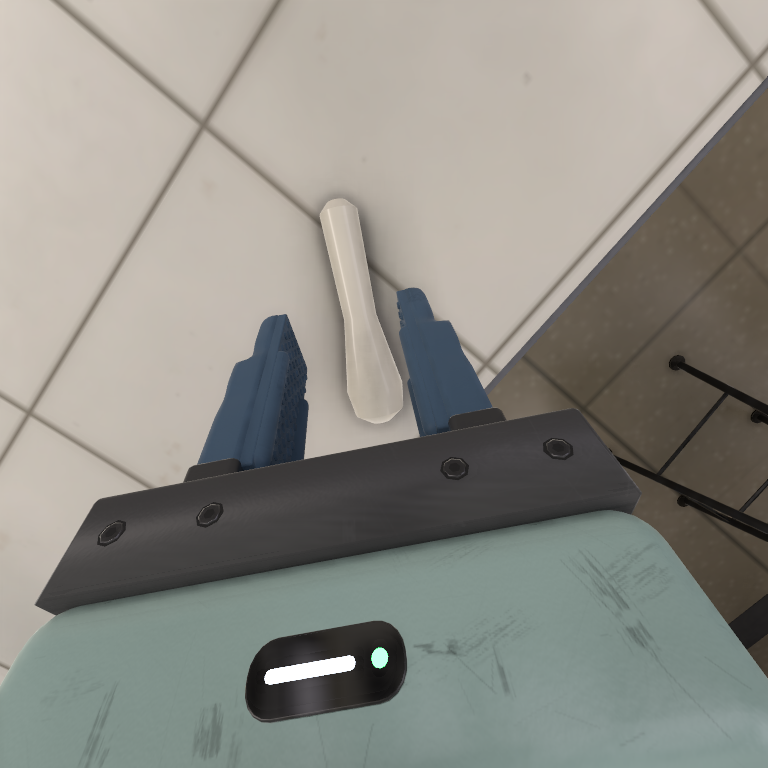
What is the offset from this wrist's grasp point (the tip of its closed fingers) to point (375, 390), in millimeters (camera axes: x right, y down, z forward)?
(10, 25, 41)

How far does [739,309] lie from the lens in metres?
1.06

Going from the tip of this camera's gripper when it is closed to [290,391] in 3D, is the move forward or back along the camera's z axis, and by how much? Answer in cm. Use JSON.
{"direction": "back", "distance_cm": 2.6}

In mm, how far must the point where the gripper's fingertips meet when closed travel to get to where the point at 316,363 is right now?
74

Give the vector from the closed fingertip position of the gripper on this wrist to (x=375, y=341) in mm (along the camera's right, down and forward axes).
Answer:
(10, -1, 42)

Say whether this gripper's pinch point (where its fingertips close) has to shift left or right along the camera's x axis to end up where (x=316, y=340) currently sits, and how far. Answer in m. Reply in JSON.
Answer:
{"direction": "left", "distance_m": 0.026}

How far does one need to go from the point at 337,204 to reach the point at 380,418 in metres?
0.11

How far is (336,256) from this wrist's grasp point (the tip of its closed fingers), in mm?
57

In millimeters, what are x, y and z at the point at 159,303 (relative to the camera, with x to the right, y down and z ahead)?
(-129, -46, 209)

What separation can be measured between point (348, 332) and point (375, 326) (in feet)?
0.05

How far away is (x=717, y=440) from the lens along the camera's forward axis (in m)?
1.17

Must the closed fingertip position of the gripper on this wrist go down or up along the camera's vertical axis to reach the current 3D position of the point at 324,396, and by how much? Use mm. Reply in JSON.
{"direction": "down", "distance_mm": 30}

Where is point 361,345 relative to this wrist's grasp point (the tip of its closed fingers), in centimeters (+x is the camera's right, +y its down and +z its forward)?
(0.3, 0.1, 4.1)

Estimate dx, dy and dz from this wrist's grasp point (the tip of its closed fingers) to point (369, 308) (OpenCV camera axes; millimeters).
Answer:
(7, -18, 41)

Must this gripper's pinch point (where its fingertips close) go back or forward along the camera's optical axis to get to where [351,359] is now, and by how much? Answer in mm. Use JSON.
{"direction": "forward", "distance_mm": 44}

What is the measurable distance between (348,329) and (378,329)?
0.02 meters

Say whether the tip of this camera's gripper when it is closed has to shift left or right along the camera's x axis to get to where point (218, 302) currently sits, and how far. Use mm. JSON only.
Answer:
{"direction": "left", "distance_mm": 81}

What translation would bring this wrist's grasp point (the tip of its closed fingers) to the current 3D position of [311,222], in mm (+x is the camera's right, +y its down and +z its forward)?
(-25, -67, 48)

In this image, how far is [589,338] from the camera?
107.4 centimetres

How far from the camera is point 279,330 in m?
0.13
